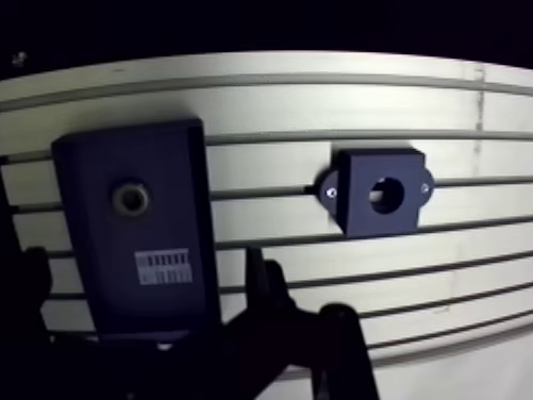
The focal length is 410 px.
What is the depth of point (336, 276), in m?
0.398
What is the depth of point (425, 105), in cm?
33.4
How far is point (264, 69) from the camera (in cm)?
32.1
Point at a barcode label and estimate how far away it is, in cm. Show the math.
Pixel: (164, 264)
Edges: (137, 269), (189, 265)
Size in the image = sqrt((189 - 137)**2 + (269 - 265)**2) = 52 px
Actual size ~ 5.0 cm
Distance = focal length * actual size / size in the image = 410 * 5.0 / 52 = 39.4 cm
